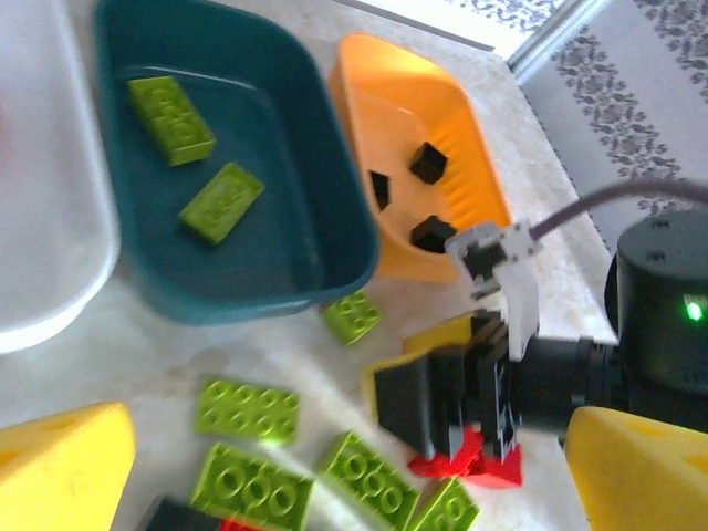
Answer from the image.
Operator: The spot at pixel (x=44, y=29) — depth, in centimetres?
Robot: Approximately 27.1 centimetres.
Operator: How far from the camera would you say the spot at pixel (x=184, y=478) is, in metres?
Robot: That's 0.242 metres.
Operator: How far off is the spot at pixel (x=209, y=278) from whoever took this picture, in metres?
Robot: Maybe 0.298 metres.
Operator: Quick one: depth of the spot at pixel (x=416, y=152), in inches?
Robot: Roughly 18.6 inches.
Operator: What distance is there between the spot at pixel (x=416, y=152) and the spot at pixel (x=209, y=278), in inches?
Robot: Best guess: 10.9 inches.
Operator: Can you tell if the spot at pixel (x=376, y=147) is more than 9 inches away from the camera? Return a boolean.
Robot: true
